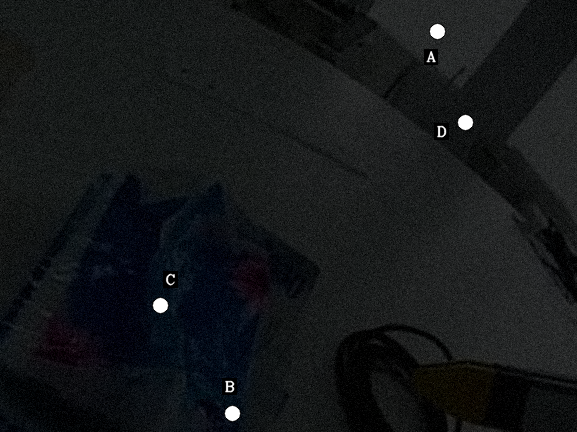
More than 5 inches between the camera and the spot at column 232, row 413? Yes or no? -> yes
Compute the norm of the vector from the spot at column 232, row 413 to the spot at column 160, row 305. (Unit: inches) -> Just about 2.4 inches.
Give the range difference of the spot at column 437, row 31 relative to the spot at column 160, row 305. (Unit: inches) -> by 136.5 inches
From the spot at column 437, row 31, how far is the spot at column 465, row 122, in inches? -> I get 87.8 inches.
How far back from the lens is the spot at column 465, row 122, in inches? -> It's about 72.9 inches away.
